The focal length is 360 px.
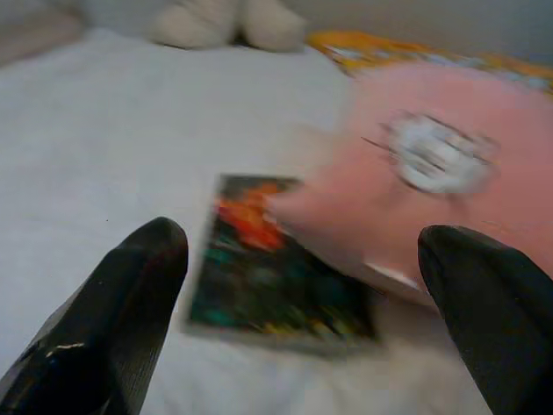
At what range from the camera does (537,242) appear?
20.5 centimetres

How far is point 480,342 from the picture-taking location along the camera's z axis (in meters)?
0.076

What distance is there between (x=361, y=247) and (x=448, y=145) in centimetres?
10.0

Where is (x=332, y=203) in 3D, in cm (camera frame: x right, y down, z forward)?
(3.7, -0.2, 23.2)

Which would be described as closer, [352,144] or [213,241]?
[352,144]

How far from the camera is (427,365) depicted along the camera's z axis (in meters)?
0.253

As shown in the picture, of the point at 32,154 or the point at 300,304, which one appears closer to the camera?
the point at 300,304

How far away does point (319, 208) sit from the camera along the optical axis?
232 mm

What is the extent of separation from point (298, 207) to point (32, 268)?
8.77 inches

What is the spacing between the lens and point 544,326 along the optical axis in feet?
0.197

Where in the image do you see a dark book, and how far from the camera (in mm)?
[276,269], 295 mm

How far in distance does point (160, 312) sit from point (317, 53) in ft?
3.448

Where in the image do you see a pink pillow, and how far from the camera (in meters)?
(434, 172), 0.235 meters

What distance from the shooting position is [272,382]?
9.48 inches

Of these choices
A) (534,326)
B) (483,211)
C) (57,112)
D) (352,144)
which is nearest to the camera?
(534,326)

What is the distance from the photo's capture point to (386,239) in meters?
0.222

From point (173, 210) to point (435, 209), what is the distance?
0.802 ft

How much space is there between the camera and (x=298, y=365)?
247 millimetres

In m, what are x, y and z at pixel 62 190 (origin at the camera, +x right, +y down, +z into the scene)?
(-0.226, -0.017, 0.372)
